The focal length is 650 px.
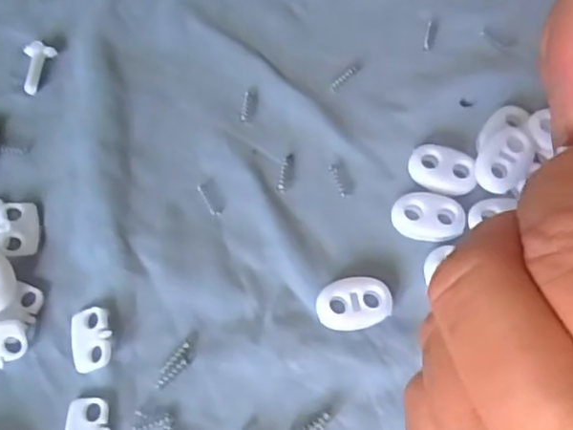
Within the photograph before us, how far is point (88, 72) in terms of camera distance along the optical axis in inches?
9.03

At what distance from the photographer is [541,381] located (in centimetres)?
10.1

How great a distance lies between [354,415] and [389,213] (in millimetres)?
63

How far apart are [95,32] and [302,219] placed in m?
0.105

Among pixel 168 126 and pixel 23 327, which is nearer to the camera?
pixel 23 327

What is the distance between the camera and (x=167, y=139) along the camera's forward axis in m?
0.221

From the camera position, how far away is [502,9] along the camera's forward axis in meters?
0.238

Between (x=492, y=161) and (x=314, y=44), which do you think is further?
(x=314, y=44)

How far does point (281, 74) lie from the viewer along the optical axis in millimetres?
229

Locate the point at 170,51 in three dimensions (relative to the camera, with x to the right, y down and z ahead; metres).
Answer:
(-0.042, -0.060, 0.236)

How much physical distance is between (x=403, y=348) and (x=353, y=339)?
15mm

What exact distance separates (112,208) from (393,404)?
4.14 inches

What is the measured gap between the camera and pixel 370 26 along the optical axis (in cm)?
23.8

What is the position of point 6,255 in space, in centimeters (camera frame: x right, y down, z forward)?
(-8.8, 1.3, 20.0)

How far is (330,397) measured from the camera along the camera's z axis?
7.39 inches

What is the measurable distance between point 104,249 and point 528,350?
13.8 centimetres

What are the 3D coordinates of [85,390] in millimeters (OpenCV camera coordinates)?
(-59, 51, 188)

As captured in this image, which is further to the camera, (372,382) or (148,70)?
(148,70)

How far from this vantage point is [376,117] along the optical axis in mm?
223

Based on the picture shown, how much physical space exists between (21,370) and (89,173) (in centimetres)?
6.5

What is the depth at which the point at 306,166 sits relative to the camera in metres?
0.216
